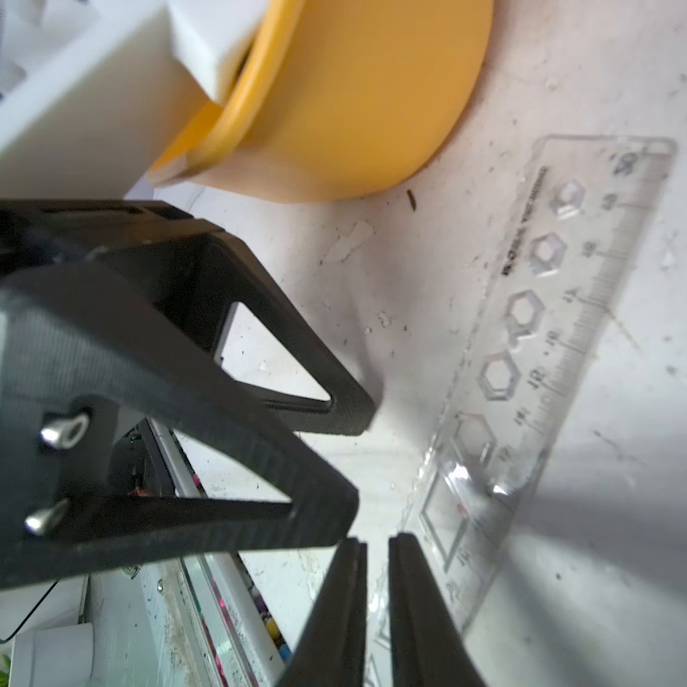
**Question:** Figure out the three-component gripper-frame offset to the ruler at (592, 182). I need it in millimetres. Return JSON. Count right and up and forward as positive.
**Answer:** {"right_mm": 50, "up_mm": 78, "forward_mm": 32}

